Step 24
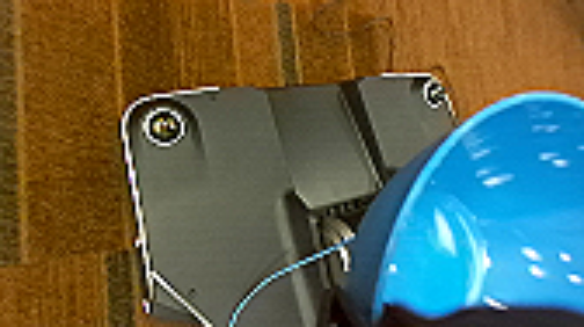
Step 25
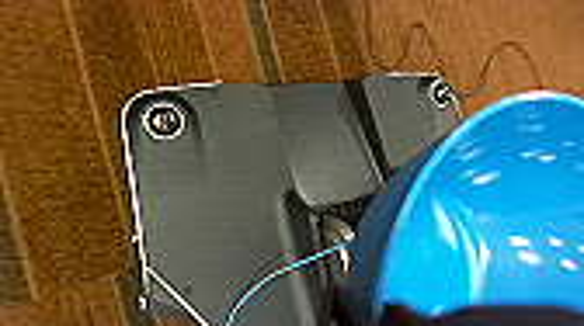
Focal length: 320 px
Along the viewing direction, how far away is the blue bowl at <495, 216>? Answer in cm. 17.3 cm.
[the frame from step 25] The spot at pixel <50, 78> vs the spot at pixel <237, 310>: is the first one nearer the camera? No.
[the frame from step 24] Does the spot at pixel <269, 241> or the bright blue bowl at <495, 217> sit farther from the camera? The spot at pixel <269, 241>.
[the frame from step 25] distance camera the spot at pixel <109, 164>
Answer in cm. 65.6 cm.
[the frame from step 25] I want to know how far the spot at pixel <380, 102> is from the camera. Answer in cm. 60.5 cm.
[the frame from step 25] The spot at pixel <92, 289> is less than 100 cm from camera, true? Yes.
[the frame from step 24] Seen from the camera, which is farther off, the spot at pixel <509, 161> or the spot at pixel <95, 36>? The spot at pixel <95, 36>.
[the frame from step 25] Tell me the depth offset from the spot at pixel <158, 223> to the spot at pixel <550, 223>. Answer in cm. -25.5 cm.
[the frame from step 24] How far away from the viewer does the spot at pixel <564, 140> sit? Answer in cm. 14.8 cm.
